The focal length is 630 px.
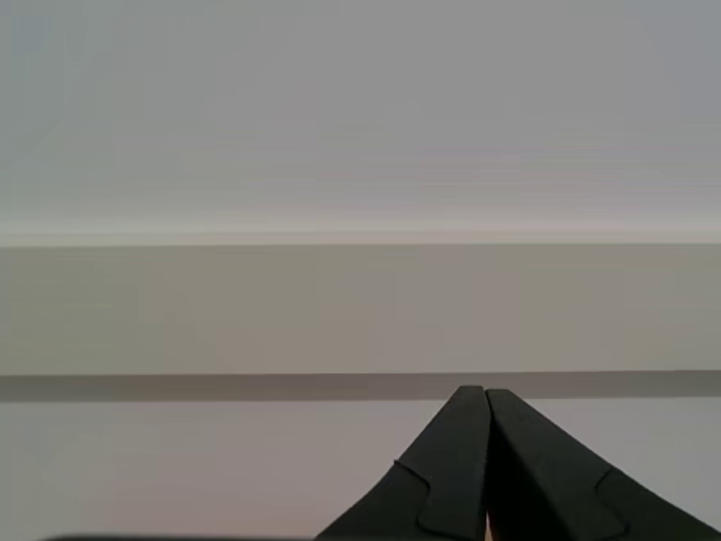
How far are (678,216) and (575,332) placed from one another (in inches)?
4.00

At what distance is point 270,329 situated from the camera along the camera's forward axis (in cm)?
45.2

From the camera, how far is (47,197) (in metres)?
0.442

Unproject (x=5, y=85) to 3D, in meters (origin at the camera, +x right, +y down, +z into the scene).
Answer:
(-0.215, -0.112, 0.408)

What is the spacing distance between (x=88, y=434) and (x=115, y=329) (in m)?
0.096

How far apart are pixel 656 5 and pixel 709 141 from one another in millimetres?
84

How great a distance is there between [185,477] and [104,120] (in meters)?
0.272

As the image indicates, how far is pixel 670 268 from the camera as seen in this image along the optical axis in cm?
39.1

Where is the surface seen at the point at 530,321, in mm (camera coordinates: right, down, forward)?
(116, 35, 420)

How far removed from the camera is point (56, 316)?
1.481ft

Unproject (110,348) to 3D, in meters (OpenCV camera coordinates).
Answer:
(-0.175, 0.056, 0.459)

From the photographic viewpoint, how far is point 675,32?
0.322 metres

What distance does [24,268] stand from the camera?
0.441 meters

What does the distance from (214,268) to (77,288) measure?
3.72 inches

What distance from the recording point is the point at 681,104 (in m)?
0.340

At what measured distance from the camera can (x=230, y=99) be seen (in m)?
0.397

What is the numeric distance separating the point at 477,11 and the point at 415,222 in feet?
0.423

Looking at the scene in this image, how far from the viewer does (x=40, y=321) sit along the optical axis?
17.83 inches

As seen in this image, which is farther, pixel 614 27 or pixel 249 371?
pixel 249 371
